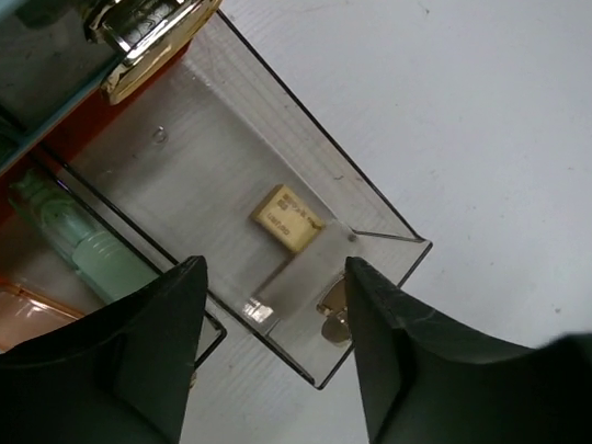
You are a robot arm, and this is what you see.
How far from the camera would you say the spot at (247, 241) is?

9 inches

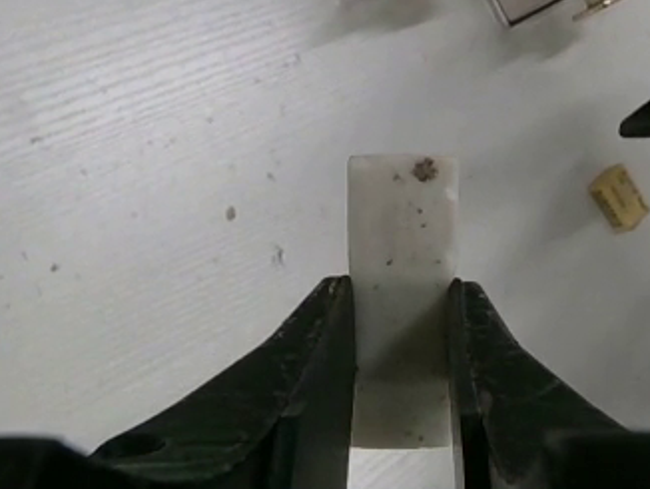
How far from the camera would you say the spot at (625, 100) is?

17 inches

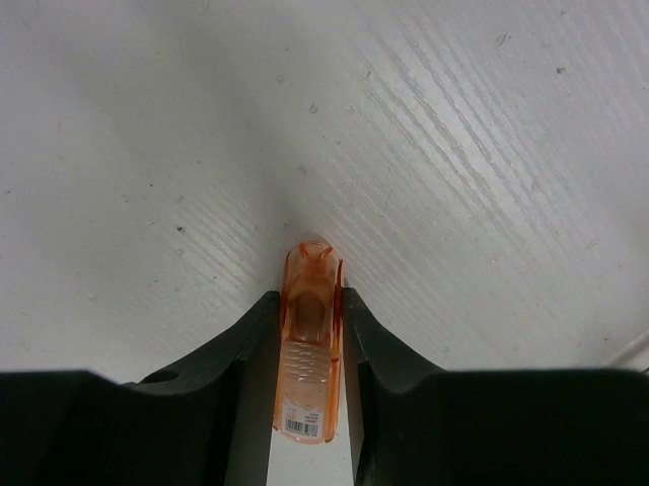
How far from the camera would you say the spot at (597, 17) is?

5 inches

